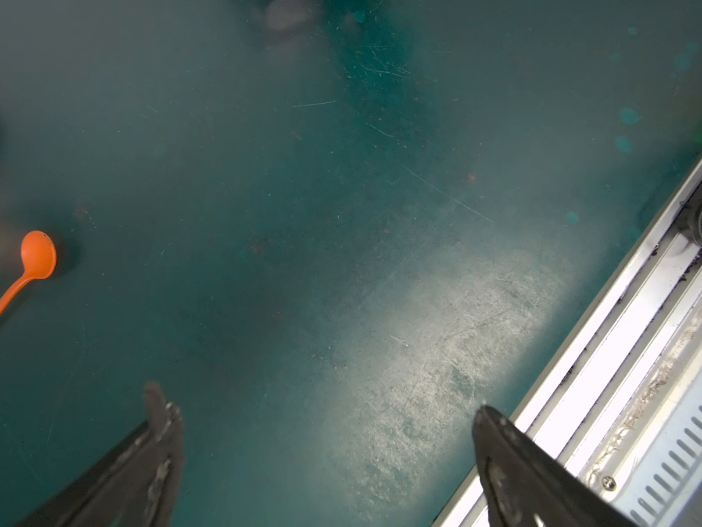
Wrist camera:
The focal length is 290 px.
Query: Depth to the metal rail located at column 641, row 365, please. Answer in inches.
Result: 10.6 inches
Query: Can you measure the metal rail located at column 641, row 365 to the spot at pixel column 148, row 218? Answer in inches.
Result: 18.0 inches
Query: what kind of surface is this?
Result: a scuffed, dark green flat surface
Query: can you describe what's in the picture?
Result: a worn dark green surface with an orange spoon at the left edge, silver metal rails at the lower right, and two dark gripper fingers at the bottom.
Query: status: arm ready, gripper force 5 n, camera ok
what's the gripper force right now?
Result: 5 n
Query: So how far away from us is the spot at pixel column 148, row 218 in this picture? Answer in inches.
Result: 10.7 inches
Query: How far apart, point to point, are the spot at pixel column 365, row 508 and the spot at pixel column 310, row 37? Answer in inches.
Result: 16.4 inches
